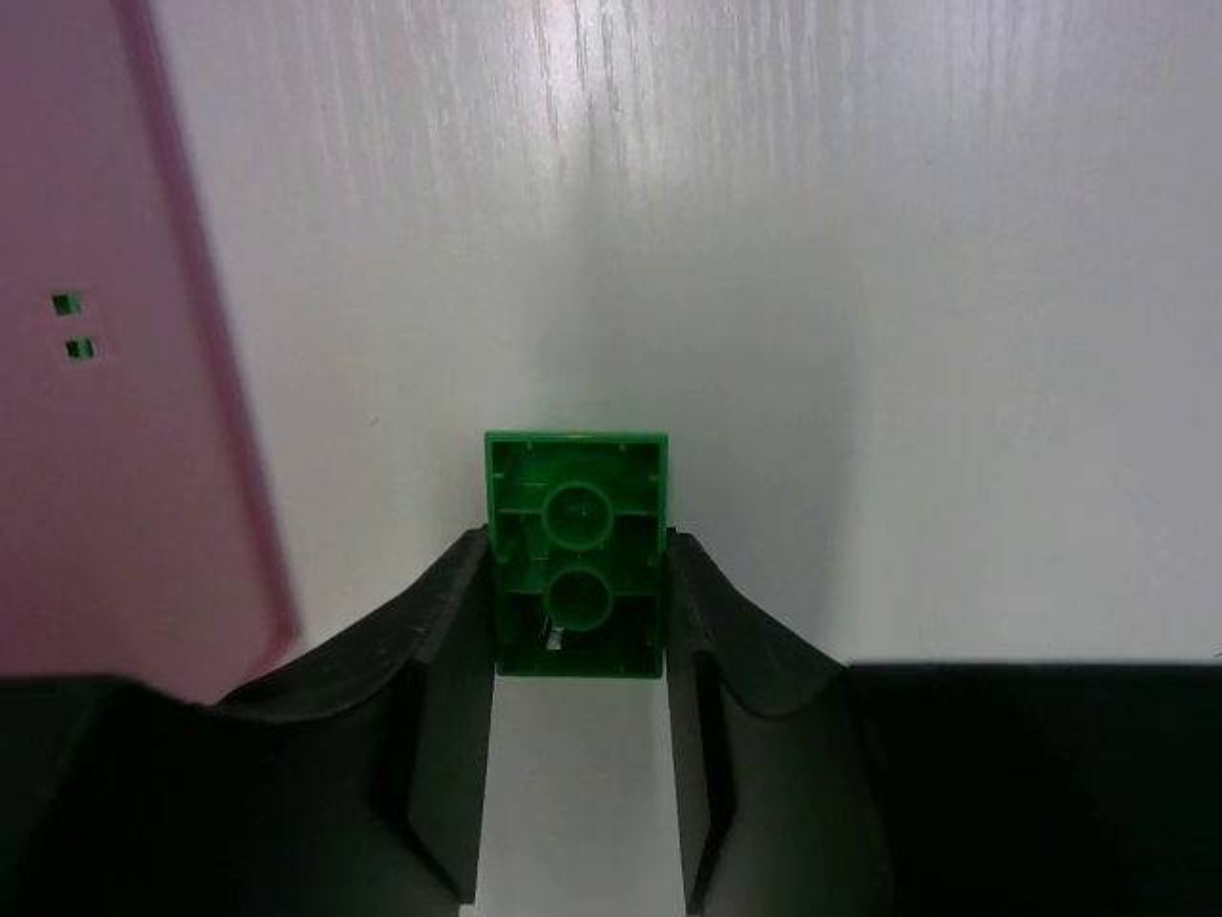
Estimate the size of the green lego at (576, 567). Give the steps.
Actual size ~ 4.5 cm
Opposite edges: (576, 434), (576, 675)
Size in the image = 675 - 434 = 241 px
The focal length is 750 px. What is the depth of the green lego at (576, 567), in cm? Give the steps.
Distance from the camera = focal length * actual size / size in the image = 750 * 4.5 / 241 = 14.0 cm
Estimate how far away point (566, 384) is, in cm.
14.7
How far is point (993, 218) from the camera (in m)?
0.136
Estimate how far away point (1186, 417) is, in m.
0.145
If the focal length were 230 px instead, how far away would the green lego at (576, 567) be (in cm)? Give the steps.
Distance from the camera = focal length * actual size / size in the image = 230 * 4.5 / 241 = 4.3 cm
